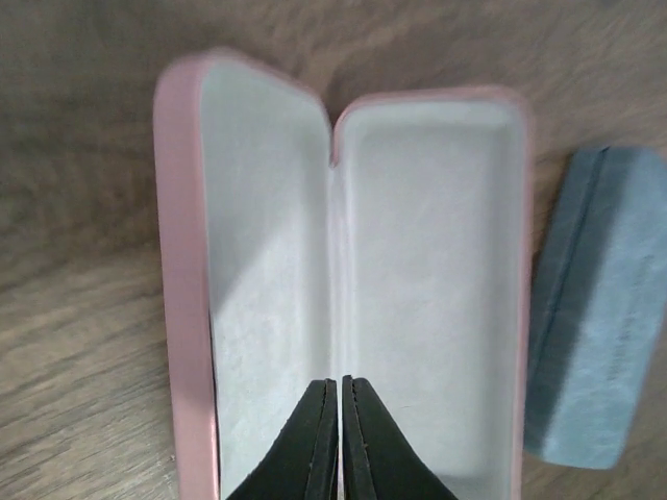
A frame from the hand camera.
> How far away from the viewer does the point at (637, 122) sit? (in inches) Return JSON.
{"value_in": 9.7}
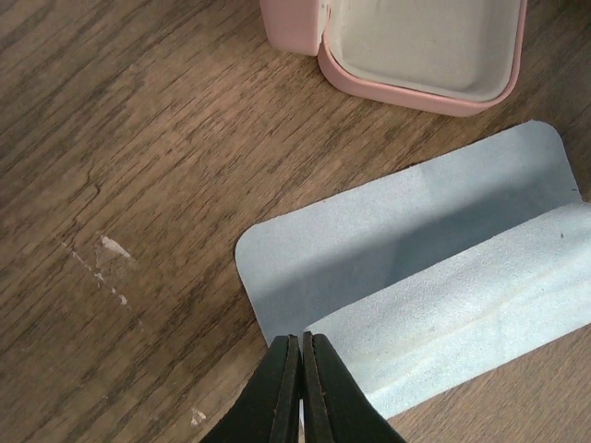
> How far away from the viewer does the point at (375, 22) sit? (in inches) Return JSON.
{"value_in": 5.1}
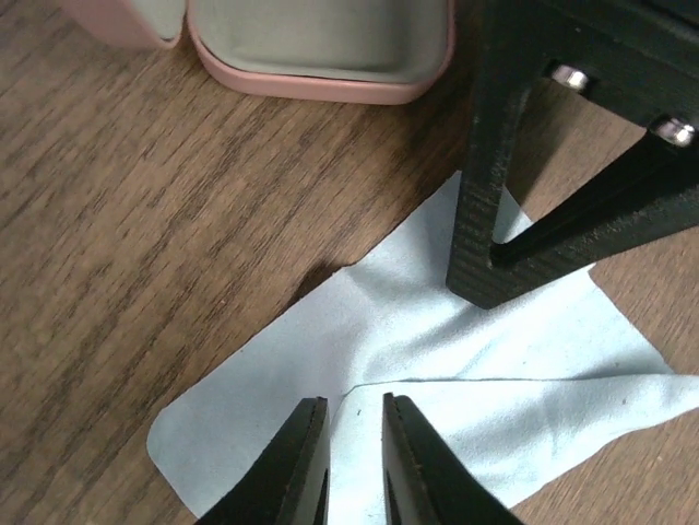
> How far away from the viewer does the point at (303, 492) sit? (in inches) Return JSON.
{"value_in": 2.5}
